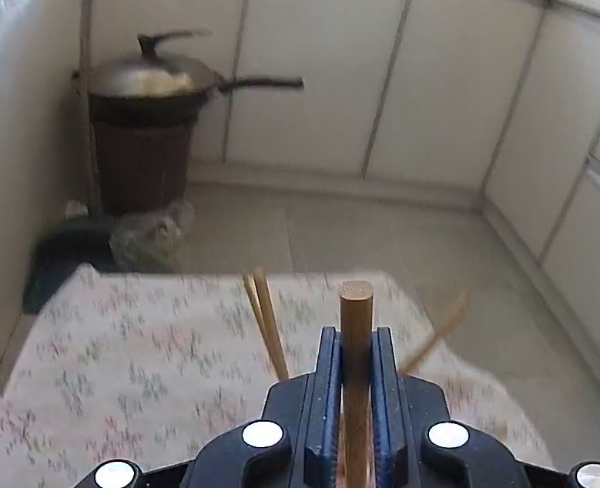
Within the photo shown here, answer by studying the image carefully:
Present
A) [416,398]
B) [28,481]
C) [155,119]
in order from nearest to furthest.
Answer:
[416,398]
[28,481]
[155,119]

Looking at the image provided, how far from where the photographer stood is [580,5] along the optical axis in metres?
0.94

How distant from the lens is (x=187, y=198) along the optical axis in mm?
1294

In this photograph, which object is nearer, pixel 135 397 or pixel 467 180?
pixel 135 397

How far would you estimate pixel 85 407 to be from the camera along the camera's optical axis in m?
0.44

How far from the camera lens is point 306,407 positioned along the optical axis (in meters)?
0.09

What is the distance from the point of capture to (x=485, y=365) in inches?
37.42

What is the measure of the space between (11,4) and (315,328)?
48.5 cm

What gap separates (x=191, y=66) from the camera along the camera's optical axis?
97.7cm

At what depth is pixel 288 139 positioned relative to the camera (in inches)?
51.25

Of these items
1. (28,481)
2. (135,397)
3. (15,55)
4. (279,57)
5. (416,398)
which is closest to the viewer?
(416,398)

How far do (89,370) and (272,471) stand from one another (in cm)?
47.4

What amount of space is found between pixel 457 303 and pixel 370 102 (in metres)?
0.59

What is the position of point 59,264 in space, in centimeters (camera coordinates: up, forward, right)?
(-4.6, 92.0, -51.4)

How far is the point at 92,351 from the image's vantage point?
498 mm

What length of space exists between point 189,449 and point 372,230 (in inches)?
39.04

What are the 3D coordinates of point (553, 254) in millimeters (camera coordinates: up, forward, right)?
(-32, 1091, 644)

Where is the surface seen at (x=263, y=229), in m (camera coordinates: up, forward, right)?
(0.038, 1.254, -0.098)

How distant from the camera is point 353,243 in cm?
126.7

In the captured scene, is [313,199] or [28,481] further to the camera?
[313,199]

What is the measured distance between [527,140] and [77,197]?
1253 millimetres

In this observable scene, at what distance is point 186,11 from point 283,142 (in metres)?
0.45

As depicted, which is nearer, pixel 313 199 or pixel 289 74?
pixel 289 74
